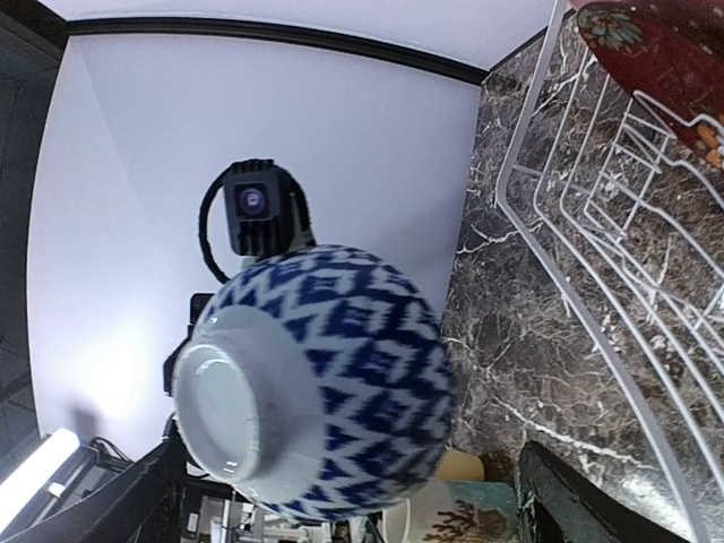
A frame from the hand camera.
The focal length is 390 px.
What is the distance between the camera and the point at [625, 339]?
10.7 in.
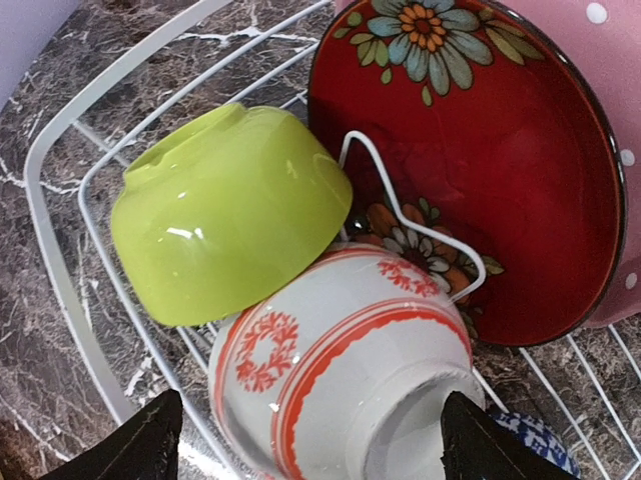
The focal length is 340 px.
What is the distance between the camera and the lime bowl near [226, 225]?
4.2 in.
